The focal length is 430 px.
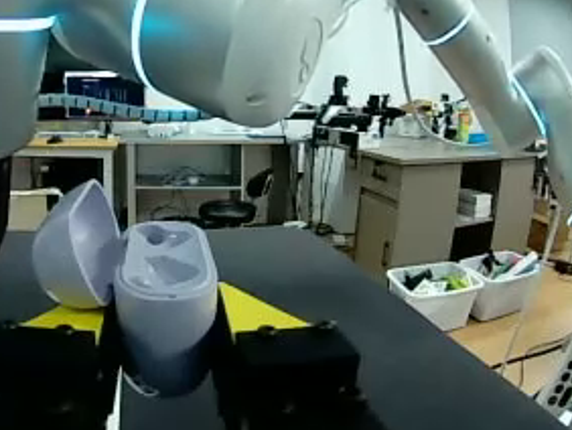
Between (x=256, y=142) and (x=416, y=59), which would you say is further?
(x=416, y=59)

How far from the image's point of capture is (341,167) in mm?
2759

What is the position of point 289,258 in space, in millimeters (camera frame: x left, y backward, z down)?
(-6, -640, 65)

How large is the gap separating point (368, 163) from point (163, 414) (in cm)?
192.2

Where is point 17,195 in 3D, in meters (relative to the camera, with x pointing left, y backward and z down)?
(0.923, -1.277, -0.037)

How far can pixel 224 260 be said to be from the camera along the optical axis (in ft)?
2.03

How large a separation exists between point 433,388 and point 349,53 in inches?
120.66

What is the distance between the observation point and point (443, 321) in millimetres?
1715

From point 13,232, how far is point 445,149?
2105 mm

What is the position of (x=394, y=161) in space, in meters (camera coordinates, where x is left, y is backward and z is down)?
(-0.493, -1.877, -0.219)

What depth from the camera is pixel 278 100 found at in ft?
0.72

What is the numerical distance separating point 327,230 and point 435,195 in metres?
1.09

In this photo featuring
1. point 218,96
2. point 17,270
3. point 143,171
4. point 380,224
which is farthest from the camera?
point 143,171

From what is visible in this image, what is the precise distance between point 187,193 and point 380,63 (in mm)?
1772

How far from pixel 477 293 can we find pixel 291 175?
1521 millimetres

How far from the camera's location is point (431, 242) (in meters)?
1.99

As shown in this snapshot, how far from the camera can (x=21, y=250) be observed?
0.55m

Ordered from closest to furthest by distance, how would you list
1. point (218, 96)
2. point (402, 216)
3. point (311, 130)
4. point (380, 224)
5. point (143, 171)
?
1. point (218, 96)
2. point (402, 216)
3. point (380, 224)
4. point (311, 130)
5. point (143, 171)

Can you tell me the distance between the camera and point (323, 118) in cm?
214.6

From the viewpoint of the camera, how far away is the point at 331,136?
2358 millimetres

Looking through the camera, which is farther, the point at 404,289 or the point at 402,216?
the point at 402,216

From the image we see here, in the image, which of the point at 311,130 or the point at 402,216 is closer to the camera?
the point at 402,216

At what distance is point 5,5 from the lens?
0.463 feet
